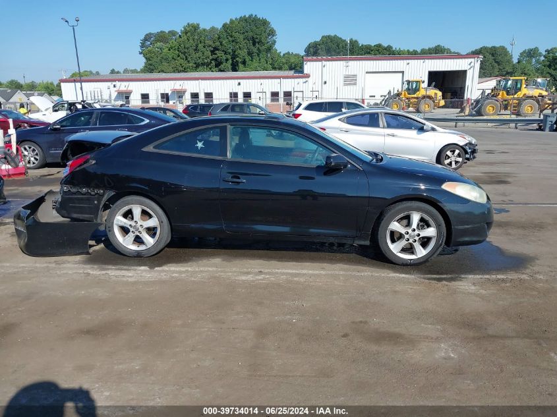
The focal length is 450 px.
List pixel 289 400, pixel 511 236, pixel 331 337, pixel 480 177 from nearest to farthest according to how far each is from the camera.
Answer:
pixel 289 400
pixel 331 337
pixel 511 236
pixel 480 177

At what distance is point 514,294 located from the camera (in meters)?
4.46

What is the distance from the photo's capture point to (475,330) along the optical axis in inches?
148

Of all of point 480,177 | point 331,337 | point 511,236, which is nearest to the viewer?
point 331,337

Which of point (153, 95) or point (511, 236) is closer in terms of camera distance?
point (511, 236)

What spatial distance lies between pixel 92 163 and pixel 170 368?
3.03 m

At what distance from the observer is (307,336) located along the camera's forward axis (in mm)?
3641

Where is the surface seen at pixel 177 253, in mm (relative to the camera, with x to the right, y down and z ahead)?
(-1218, 549, 5496)

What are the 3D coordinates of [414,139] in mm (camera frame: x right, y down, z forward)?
(3318, -1691, 11117)

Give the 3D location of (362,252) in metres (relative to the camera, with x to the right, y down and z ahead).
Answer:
(1.03, 0.54, 5.56)

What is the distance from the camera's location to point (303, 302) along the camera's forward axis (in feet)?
13.9

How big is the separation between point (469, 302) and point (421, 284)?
51 cm

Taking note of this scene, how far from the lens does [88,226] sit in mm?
5230

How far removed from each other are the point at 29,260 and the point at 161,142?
2.08 m

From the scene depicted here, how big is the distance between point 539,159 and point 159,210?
12677mm

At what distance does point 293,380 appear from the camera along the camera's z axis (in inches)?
122

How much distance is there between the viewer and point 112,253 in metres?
5.54

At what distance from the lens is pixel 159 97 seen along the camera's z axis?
50188mm

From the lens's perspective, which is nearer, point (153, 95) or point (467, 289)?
point (467, 289)

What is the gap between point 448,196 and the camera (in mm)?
4984

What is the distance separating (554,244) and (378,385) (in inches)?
167

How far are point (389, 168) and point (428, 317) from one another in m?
1.81

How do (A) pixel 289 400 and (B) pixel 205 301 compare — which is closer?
(A) pixel 289 400
